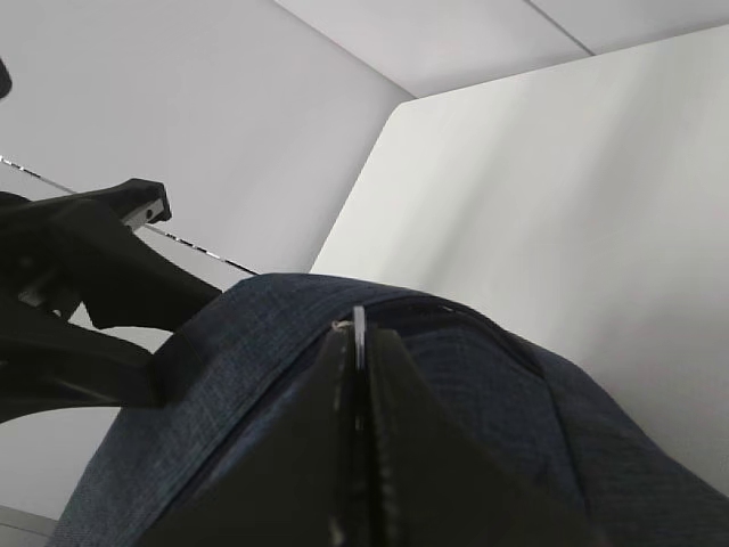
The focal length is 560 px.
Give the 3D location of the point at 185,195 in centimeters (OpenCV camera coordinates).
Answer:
(-25.4, -7.9, 78.4)

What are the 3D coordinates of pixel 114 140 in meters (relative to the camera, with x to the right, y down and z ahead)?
(-0.334, -0.147, 0.745)

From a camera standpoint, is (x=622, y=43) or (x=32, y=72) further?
(x=32, y=72)

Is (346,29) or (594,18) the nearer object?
(594,18)

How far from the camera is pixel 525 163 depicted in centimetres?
44.7

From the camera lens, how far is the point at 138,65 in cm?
73.5

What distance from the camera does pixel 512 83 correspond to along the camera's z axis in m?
0.537

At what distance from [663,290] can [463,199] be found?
0.248m

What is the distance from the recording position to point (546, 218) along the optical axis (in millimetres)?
388

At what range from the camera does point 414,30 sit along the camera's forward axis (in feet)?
1.907

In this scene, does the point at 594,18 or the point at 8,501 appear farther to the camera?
the point at 8,501

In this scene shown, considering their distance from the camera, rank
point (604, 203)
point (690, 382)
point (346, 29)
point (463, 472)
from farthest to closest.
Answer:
point (346, 29), point (604, 203), point (690, 382), point (463, 472)

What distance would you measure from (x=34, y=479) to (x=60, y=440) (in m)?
0.065

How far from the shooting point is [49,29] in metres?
0.698

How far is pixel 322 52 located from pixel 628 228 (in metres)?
0.588

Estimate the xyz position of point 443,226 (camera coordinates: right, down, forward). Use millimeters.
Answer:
(71, -24, 517)

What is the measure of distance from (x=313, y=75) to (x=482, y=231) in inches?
17.75

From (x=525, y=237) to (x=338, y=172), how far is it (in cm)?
48.4

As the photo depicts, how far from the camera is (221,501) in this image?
63 mm

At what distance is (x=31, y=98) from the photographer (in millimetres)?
707

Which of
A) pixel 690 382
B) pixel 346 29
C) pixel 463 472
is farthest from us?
pixel 346 29

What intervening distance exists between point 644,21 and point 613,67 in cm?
4.2

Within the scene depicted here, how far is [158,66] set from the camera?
74.2 cm
